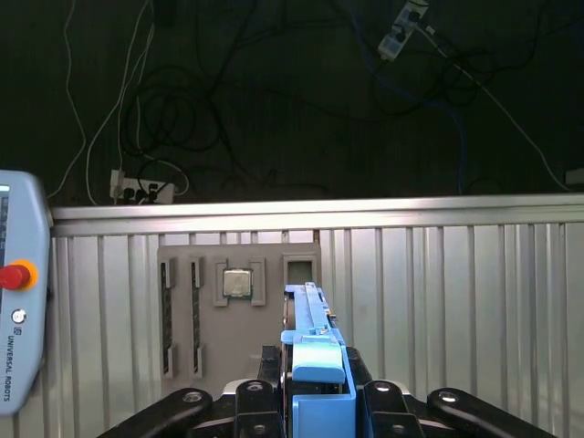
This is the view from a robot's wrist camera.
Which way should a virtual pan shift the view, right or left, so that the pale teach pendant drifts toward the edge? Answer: right
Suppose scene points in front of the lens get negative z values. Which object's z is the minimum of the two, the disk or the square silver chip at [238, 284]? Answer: the square silver chip
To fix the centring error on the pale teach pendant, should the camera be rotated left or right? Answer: left
